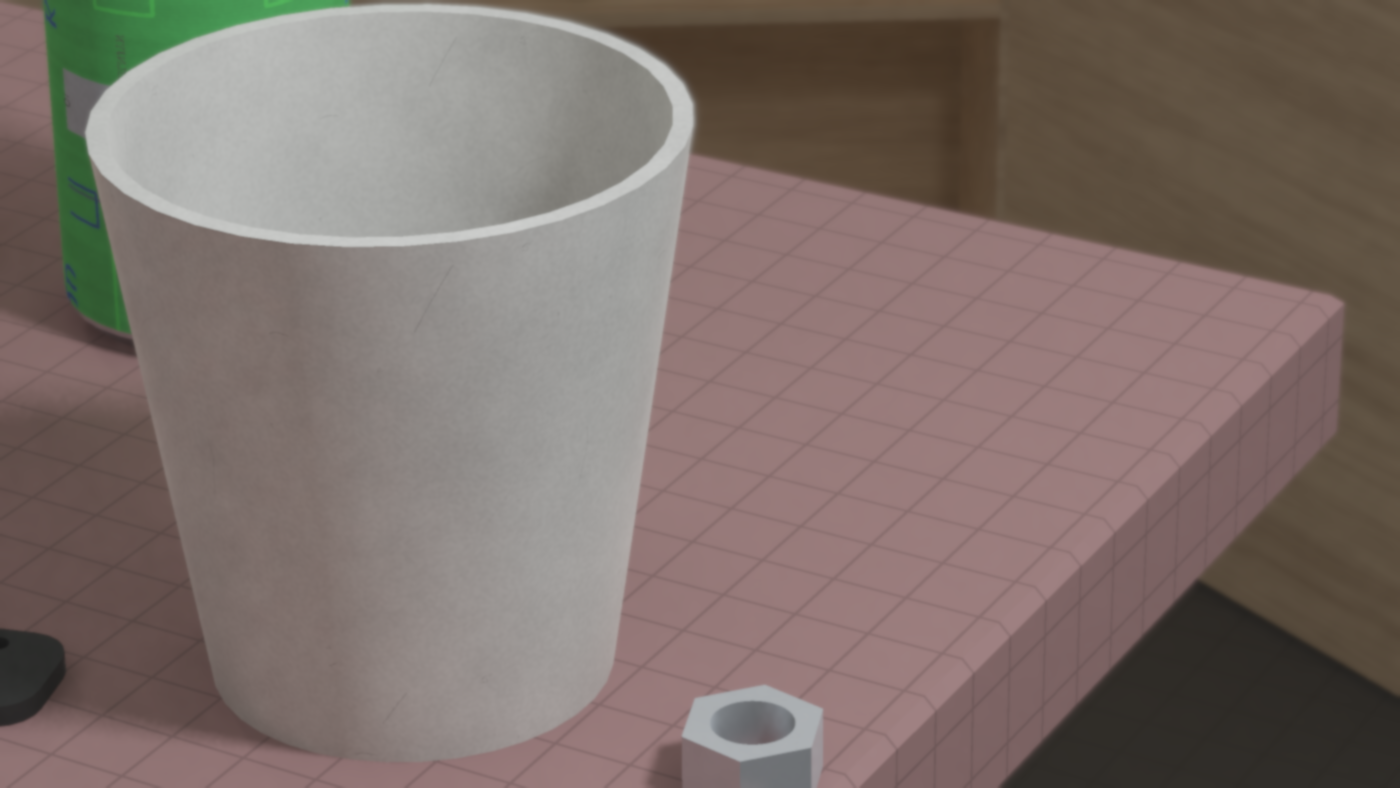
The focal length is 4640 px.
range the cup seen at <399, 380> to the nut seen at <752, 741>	0.08 m
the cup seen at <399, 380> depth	0.65 m
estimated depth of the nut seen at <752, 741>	0.69 m
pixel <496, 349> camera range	0.65 m
